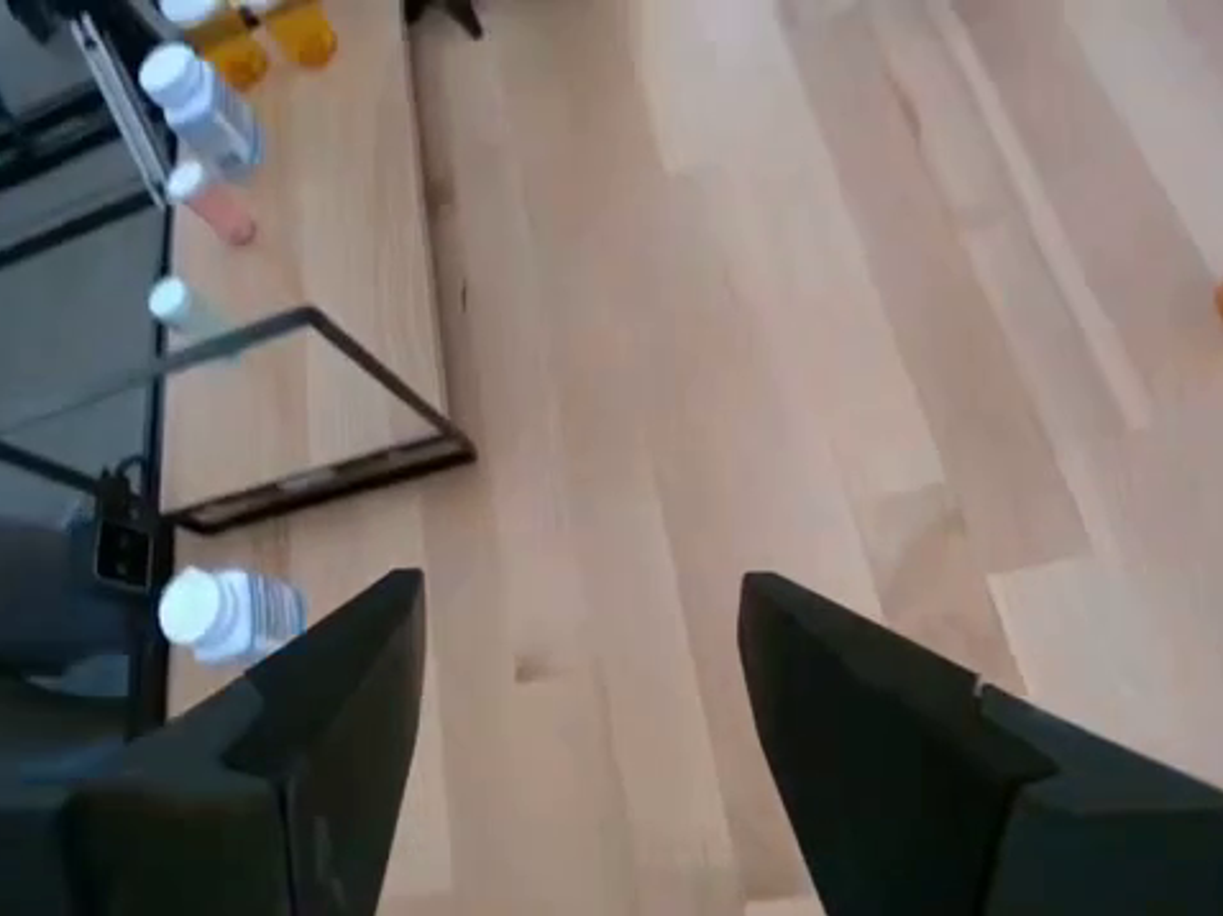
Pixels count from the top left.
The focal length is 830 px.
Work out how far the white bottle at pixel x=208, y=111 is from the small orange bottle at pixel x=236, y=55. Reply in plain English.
Somewhere around 0.090 metres.
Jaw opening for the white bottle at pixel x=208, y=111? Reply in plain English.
Maybe 0.046 metres.
